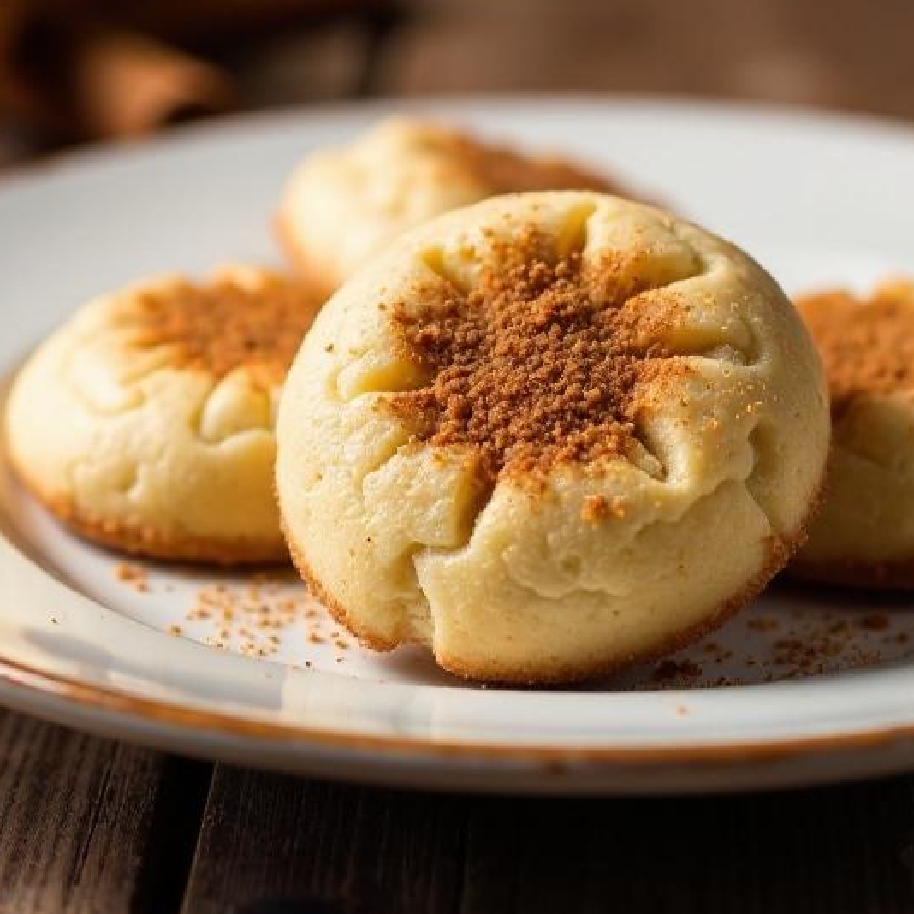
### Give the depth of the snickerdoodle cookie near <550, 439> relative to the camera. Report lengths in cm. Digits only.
36.5

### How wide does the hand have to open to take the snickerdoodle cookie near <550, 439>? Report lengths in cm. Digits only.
5.7

